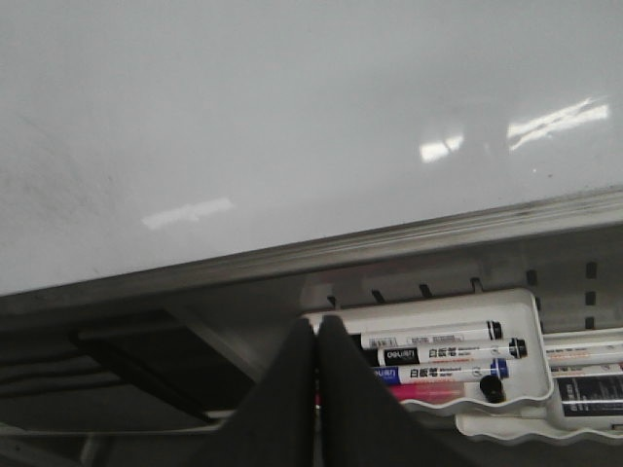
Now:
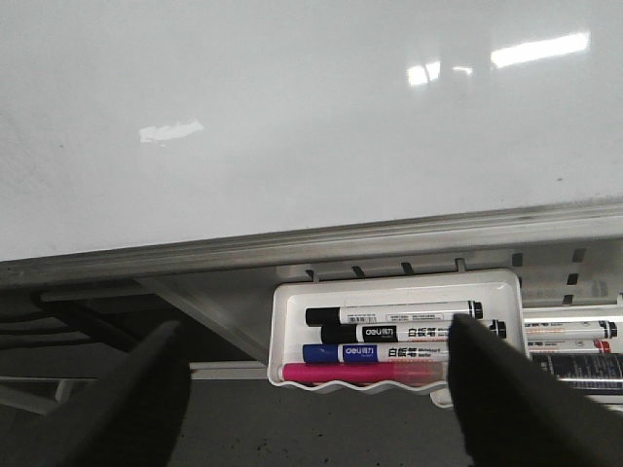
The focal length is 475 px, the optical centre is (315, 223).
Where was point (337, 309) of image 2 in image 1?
[358, 335]
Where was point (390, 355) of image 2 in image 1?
[412, 376]
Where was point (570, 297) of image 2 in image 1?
[592, 320]
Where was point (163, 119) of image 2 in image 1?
[196, 146]
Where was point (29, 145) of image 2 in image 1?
[80, 177]
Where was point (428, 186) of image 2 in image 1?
[432, 190]
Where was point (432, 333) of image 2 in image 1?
[453, 353]
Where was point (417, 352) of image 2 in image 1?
[438, 372]
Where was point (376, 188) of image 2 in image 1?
[385, 195]
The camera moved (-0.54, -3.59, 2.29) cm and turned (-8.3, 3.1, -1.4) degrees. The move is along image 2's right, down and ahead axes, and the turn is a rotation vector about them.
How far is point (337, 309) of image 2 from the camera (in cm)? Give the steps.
In image 1: (358, 335)
Lens distortion: small
Without the rotation = (358, 335) rotated by (8.3, -3.1, 1.4) degrees = (330, 265)
Shift in y = 265 - 309 = -44 px
Pixels from centre = 265 - 223 = 42 px
Depth = (focal length * move down - pixels from centre * move ahead) / shift = (475 * (-3.59) - 42 * 2.29) / (-44) = (-1705.25 - 96.18) / (-44) = -1801.43 / (-44) = 40.9 cm
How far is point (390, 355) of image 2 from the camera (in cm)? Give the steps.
In image 1: (412, 376)
Lens distortion: small
Without the rotation = (412, 376) rotated by (8.3, -3.1, 1.4) degrees = (380, 304)
Shift in y = 304 - 355 = -51 px
Pixels from centre = 304 - 223 = 81 px
Depth = (focal length * move down - pixels from centre * move ahead) / shift = (475 * (-3.59) - 81 * 2.29) / (-51) = (-1705.25 - 185.49) / (-51) = -1890.74 / (-51) = 37.1 cm
